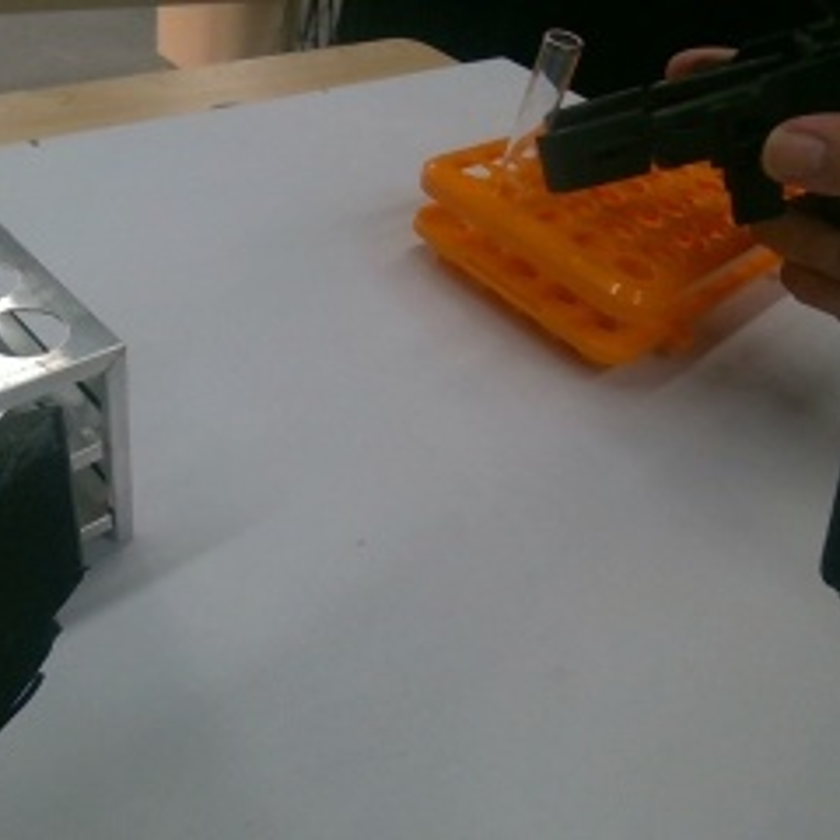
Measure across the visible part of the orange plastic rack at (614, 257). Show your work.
True size ≈ 16.1 cm
Edge pixels: (426, 238), (753, 277)
Size in the image = √((753 - 426)² + (277 - 238)²) = 329 px
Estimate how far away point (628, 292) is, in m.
0.294
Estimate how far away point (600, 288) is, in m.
0.299
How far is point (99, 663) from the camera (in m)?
0.201
